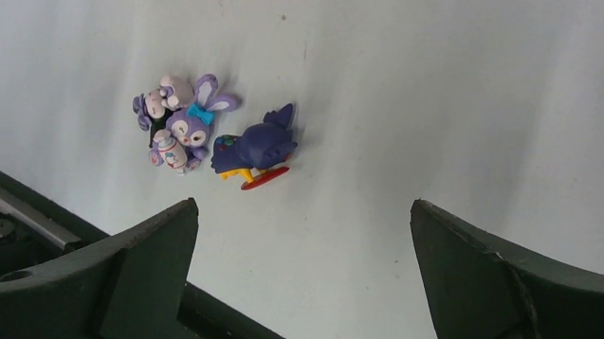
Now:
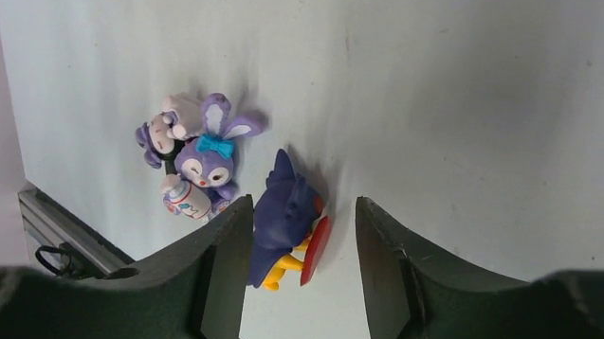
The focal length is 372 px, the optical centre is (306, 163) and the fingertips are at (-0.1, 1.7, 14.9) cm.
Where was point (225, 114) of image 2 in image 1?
[212, 91]
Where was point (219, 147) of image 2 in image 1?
[203, 115]
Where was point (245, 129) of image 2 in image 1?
[224, 105]
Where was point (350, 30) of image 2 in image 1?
[308, 46]
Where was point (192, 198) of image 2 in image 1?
[176, 150]
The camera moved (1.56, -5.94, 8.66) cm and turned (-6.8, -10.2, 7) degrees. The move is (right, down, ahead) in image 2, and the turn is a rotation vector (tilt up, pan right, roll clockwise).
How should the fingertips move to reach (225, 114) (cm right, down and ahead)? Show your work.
Same point in image 1: (212, 91)
Lens distortion: small
With the camera's turn undone = (212, 91) rotated by (6.8, 10.2, -7) degrees = (268, 55)
Disparity in y = 55 − 114 = -59 px
Pixels from centre = 55 − 163 = -108 px
Depth = (focal length × move down − pixels from centre × move ahead) ÷ disparity = (372 × (-5.94) − (-108) × 8.66) ÷ (-59) = (-2209.68 − (-935.28)) ÷ (-59) = -1274.4 ÷ (-59) = 21.6 cm
Right of the camera = (x − centre x) × depth ÷ focal length = (225 − 306) × 21.6 ÷ 372 = -4.7 cm
Down from the camera = (y − centre y) × depth ÷ focal length = (114 − 163) × 21.6 ÷ 372 = -2.8 cm
Offset = (right, down, depth) − fingertips = (-4.7, -2.8, 21.6) − (-0.1, 1.7, 14.9) = (-4.6, -4.5, 6.7) cm
Between the fingers? no
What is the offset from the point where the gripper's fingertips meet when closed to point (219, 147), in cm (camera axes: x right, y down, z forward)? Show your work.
Same point in image 1: (203, 115)
Lens distortion: small
With the camera's turn undone = (203, 115) rotated by (6.8, 10.2, -7) degrees = (263, 81)
Disparity in y = 81 − 147 = -66 px
Pixels from centre = 81 − 163 = -82 px
Depth = (focal length × move down − pixels from centre × move ahead) ÷ disparity = (372 × (-5.94) − (-82) × 8.66) ÷ (-66) = (-2209.68 − (-710.12)) ÷ (-66) = -1499.56 ÷ (-66) = 22.7 cm
Right of the camera = (x − centre x) × depth ÷ focal length = (219 − 306) × 22.7 ÷ 372 = -5.3 cm
Down from the camera = (y − centre y) × depth ÷ focal length = (147 − 163) × 22.7 ÷ 372 = -1.0 cm
Offset = (right, down, depth) − fingertips = (-5.3, -1.0, 22.7) − (-0.1, 1.7, 14.9) = (-5.2, -2.7, 7.8) cm
Between the fingers? no
